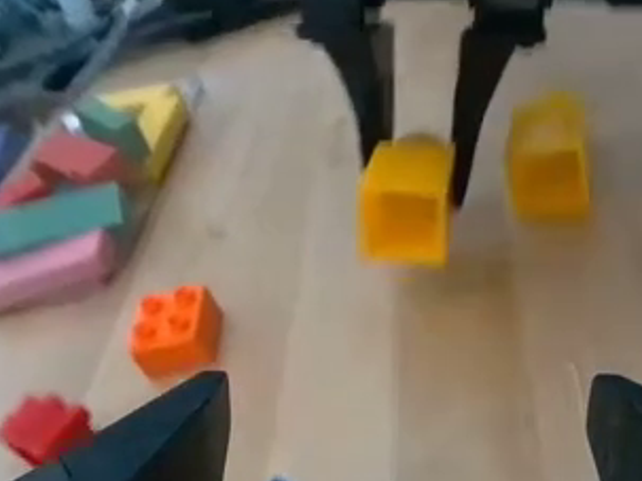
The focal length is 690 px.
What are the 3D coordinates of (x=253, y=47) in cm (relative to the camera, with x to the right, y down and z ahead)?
(-5.0, -14.5, 53.3)

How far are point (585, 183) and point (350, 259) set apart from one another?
10.5 centimetres

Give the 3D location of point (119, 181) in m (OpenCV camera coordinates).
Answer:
(-0.113, -0.033, 0.395)

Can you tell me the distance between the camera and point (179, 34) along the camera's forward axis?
59.0cm

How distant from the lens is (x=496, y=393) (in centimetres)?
23.0

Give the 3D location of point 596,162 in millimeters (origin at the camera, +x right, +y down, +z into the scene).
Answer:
(122, -34, 300)

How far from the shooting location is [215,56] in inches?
21.61

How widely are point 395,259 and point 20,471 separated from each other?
0.582 feet

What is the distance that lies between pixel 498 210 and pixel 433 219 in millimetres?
56

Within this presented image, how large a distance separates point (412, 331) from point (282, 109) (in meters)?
0.221

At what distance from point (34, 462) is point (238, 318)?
100mm

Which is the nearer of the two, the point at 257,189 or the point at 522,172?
the point at 522,172

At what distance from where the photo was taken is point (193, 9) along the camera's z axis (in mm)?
265

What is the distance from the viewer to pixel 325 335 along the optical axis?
0.279 meters

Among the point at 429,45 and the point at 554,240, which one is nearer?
the point at 554,240

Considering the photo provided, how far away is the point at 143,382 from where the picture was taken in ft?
0.974

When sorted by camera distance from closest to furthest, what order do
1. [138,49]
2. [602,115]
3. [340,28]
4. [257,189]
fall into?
[340,28] → [602,115] → [257,189] → [138,49]

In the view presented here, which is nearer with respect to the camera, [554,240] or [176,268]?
[554,240]

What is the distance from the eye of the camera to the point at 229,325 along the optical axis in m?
0.304

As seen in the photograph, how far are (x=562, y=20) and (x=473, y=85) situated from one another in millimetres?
185

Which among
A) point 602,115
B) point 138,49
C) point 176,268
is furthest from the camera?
point 138,49

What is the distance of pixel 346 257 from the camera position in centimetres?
31.2

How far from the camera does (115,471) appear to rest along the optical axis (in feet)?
0.234
